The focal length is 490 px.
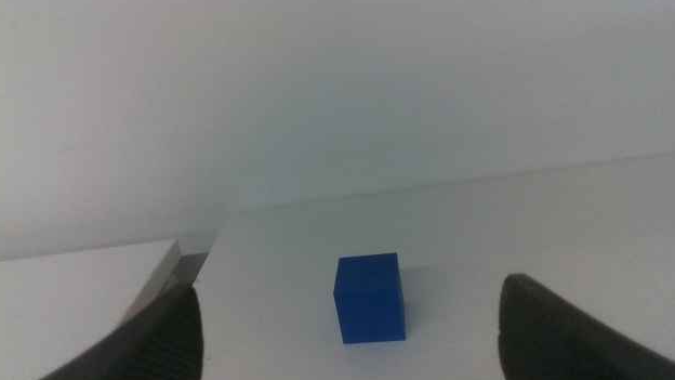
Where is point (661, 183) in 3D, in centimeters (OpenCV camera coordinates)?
(35.6, -0.7, 54.4)

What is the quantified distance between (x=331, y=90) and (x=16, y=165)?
43.0 cm

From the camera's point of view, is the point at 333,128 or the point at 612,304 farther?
the point at 333,128

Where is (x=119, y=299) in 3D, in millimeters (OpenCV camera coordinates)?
(-227, 114, 512)

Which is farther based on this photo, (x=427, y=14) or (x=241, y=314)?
(x=427, y=14)

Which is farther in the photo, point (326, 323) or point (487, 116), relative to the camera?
point (487, 116)

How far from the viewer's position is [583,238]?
474 mm

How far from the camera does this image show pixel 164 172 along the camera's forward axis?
0.65m

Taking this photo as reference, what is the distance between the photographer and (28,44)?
57.7 cm

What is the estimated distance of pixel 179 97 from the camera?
1.968 ft

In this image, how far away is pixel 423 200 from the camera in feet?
1.97

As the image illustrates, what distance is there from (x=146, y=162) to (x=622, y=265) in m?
0.55

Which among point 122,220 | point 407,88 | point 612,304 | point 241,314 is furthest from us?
point 122,220

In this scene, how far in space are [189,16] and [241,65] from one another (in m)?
0.08

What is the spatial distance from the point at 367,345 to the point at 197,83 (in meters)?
0.38

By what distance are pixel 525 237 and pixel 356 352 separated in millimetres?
218

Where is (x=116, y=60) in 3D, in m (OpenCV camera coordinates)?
(-0.262, -0.154, 0.582)

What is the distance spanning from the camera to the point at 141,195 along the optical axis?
26.05 inches

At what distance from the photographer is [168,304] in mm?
104

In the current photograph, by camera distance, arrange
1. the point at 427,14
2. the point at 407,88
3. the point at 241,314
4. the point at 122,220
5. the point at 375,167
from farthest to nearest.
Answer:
the point at 122,220, the point at 375,167, the point at 407,88, the point at 427,14, the point at 241,314

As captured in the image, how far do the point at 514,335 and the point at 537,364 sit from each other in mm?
11

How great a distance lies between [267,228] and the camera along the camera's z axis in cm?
60.8

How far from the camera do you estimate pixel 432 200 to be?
23.54 inches
